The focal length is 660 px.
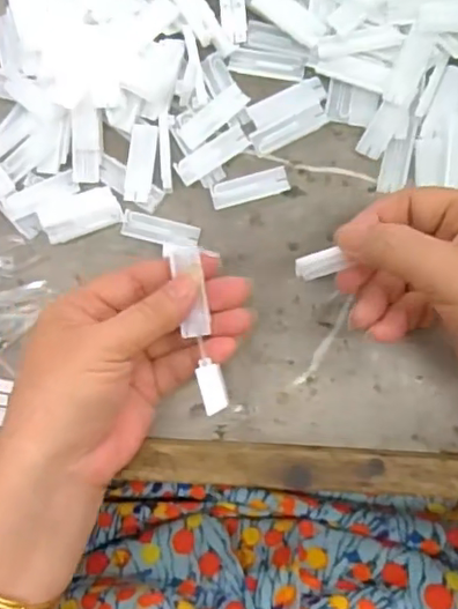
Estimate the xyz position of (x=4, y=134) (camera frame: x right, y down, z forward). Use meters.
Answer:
(-0.126, -0.095, 0.359)

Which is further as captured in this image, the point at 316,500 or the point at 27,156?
the point at 316,500

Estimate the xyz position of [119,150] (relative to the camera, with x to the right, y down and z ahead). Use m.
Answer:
(-0.061, -0.087, 0.365)

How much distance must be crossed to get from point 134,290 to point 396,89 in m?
0.170

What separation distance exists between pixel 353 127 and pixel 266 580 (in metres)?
0.251

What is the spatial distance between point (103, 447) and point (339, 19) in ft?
0.808

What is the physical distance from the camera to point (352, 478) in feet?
1.067

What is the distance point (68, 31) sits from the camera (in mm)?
338

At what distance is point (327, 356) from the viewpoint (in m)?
0.355

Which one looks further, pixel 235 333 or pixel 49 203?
pixel 49 203

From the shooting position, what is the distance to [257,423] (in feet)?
1.152

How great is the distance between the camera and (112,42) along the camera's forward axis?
336 mm

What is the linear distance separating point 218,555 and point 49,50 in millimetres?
294

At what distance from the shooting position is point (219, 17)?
36.1 cm

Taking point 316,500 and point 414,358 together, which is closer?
point 414,358

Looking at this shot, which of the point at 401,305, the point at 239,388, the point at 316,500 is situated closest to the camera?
the point at 401,305

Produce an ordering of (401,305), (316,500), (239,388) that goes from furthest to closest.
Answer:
1. (316,500)
2. (239,388)
3. (401,305)

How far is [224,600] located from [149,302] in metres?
0.178

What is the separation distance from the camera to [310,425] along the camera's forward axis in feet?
1.157

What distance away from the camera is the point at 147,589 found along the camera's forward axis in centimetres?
36.9

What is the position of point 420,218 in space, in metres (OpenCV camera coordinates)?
(0.086, -0.039, 0.308)

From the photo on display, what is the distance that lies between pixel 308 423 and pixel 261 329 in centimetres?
5.4

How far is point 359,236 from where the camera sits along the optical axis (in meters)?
0.293
